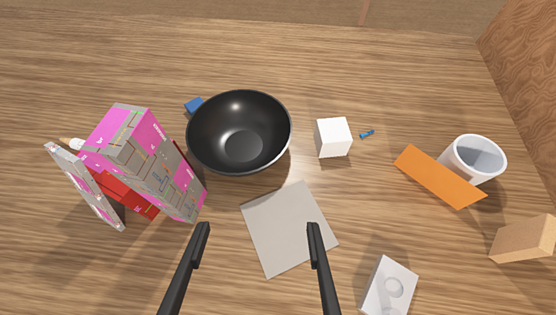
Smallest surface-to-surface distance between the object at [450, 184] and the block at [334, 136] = 76 mm
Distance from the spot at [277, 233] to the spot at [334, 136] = 167 mm
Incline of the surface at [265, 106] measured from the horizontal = 62°
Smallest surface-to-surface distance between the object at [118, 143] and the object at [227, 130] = 17 mm
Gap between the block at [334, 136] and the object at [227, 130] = 43 mm
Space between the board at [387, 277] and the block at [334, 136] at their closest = 158 mm
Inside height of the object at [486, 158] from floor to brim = 49 mm
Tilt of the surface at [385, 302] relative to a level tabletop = 0°
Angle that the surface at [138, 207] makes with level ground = 90°
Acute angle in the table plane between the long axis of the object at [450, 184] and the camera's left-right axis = 46°
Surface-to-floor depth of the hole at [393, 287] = 4 mm
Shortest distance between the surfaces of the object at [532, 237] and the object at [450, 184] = 52 mm
